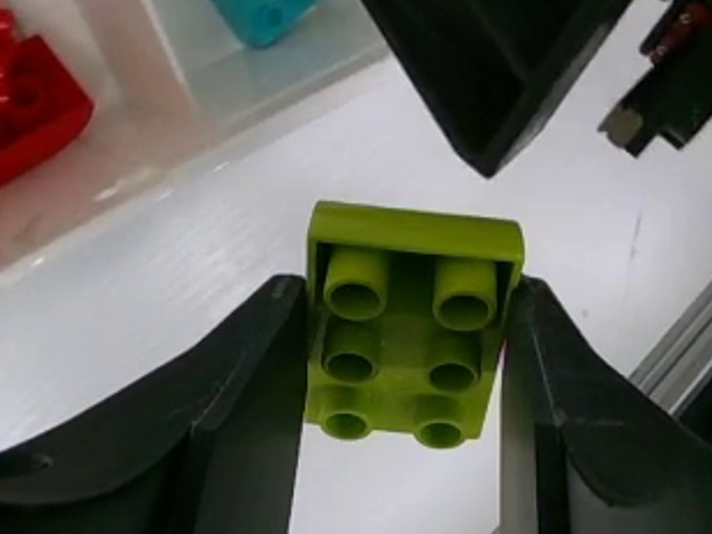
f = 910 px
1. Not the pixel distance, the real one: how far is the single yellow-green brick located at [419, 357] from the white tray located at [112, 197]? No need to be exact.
Close to 17 cm.
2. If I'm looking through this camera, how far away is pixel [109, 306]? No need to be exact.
I'd say 35 cm.
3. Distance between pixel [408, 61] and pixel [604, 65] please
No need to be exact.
Best guess: 32 cm.
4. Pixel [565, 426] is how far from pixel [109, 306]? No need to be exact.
roughly 29 cm
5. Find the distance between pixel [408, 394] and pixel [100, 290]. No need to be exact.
27 cm or so.
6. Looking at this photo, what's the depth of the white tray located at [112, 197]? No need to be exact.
About 25 cm.
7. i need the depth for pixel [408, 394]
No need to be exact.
10 cm from the camera.
